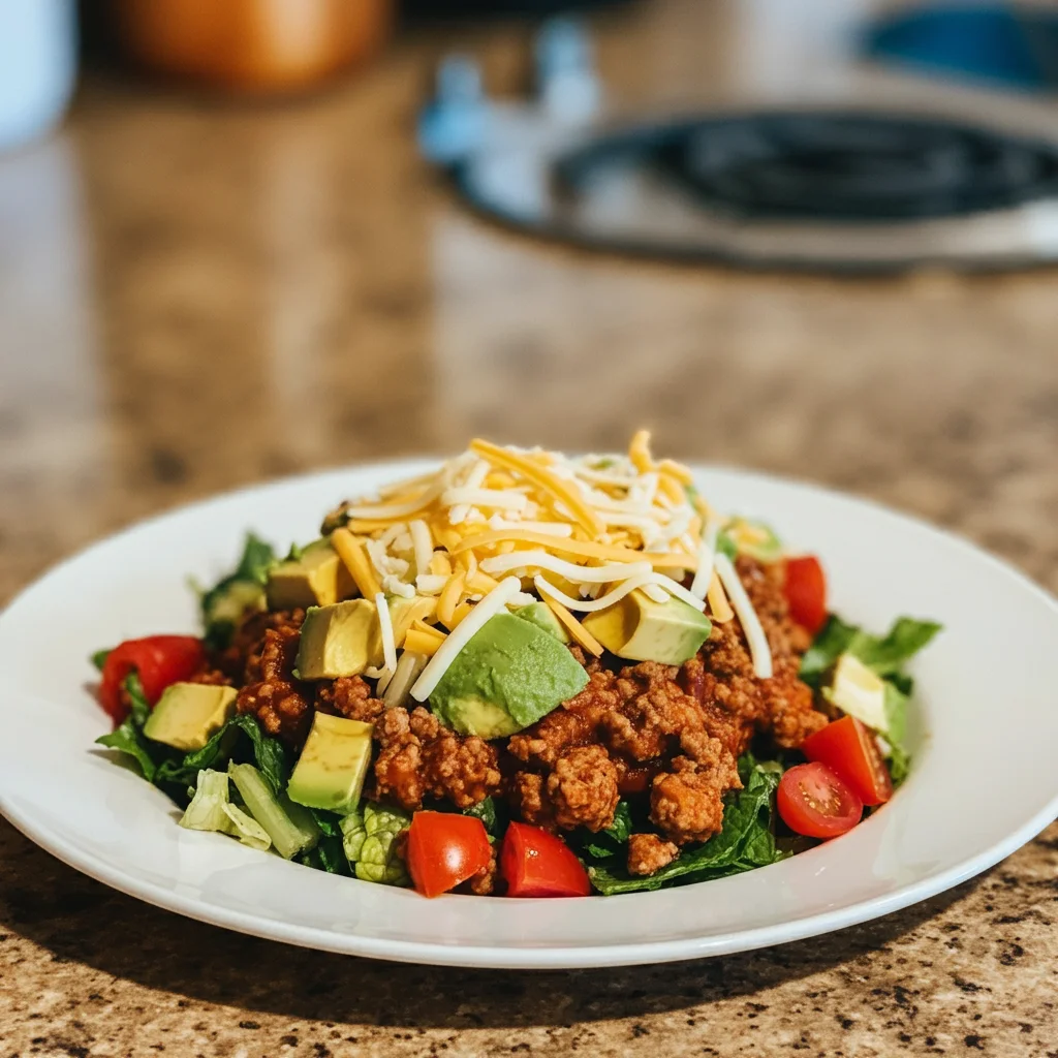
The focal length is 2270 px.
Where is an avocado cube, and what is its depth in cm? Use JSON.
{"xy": [505, 678], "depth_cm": 56.1}
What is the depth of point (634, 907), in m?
0.524
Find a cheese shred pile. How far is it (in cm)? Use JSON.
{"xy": [535, 548], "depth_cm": 58.5}
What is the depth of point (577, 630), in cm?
57.8
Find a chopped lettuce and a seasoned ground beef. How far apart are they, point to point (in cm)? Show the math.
Chopped lettuce: at (717, 849), depth ~ 56.0 cm
Seasoned ground beef: at (571, 740), depth ~ 57.3 cm
Gap across the image ~ 4.4 cm
Depth gap = 57.3 - 56.0 = 1.3 cm
Distance = sqrt(gap across the image**2 + depth gap**2) = sqrt(4.4**2 + 1.3**2) = 4.6 cm
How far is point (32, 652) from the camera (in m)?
0.621
